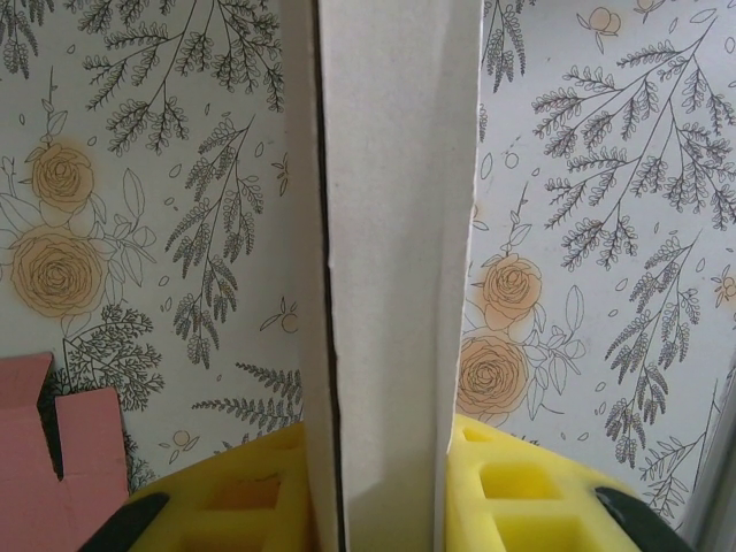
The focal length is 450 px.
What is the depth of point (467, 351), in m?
0.202
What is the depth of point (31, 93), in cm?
18.6
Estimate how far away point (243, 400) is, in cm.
20.2
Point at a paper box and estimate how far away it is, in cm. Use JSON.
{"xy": [52, 472], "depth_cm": 18.7}
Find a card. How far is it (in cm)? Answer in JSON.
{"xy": [397, 230], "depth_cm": 6.1}
